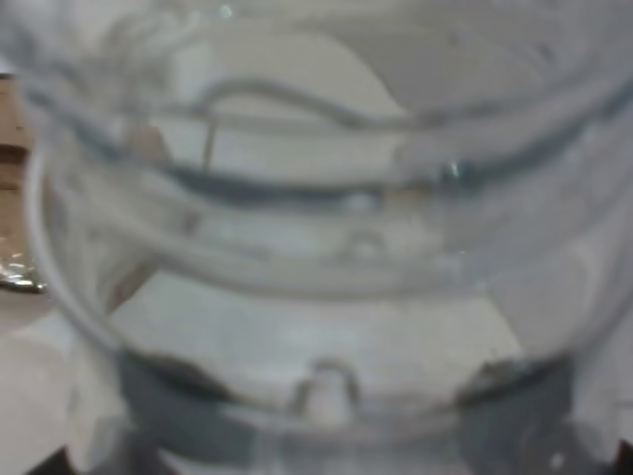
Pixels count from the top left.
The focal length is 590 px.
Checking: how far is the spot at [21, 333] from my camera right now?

25.9 centimeters

